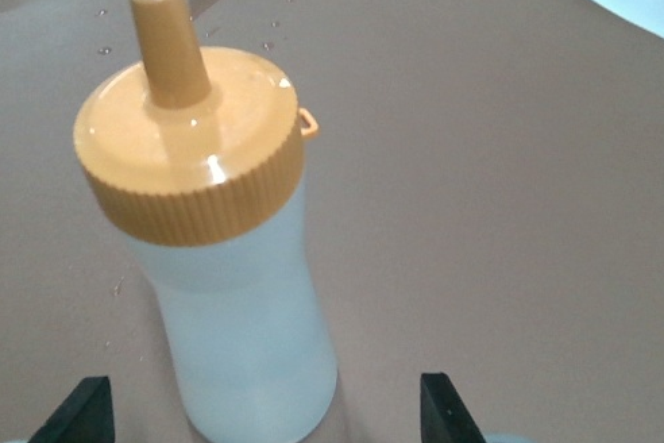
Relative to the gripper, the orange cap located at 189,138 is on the left.
